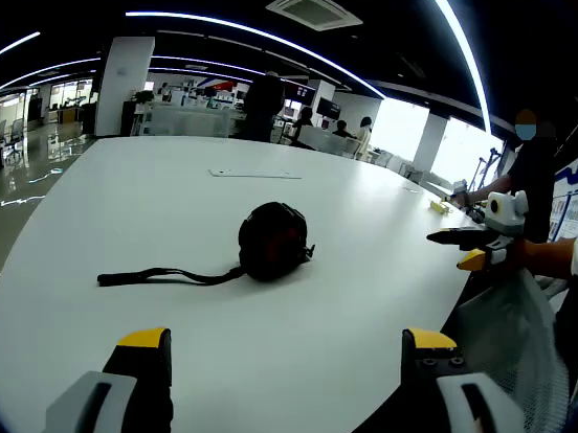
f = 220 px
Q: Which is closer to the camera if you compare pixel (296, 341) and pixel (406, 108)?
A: pixel (296, 341)
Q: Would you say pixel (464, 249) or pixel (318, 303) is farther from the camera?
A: pixel (464, 249)
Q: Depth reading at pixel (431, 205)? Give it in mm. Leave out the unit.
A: 1025
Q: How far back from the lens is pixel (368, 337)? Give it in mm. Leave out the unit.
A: 216
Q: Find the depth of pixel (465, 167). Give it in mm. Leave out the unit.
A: 4119
